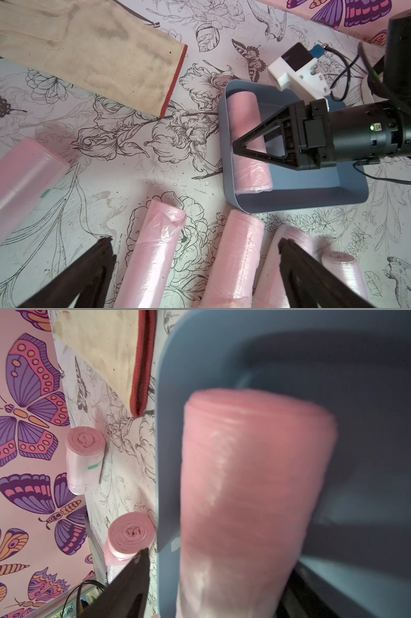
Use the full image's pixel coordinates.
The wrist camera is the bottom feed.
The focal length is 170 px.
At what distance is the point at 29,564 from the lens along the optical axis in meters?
0.53

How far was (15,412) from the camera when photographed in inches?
15.27

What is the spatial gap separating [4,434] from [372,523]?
610 millimetres

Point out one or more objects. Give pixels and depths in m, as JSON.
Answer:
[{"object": "blue-grey storage box", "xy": [392, 416], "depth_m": 0.052}]

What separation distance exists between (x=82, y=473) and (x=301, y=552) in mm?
293

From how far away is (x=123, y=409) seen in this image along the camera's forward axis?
0.626 ft

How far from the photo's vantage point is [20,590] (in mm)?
536

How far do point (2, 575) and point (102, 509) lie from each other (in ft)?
1.33

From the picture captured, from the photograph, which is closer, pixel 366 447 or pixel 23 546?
pixel 366 447

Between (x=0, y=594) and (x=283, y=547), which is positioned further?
(x=0, y=594)

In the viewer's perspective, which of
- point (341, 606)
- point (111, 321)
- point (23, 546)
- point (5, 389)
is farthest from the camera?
point (23, 546)

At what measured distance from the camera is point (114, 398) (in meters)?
0.20

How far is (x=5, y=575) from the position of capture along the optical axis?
0.49 metres

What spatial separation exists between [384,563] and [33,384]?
59.6cm

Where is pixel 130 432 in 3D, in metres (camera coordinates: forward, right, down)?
(0.192, -0.084, -0.033)

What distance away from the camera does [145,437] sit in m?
0.17

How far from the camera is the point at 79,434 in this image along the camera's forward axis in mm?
240

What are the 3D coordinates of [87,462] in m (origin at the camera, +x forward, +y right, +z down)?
(0.245, -0.166, -0.002)
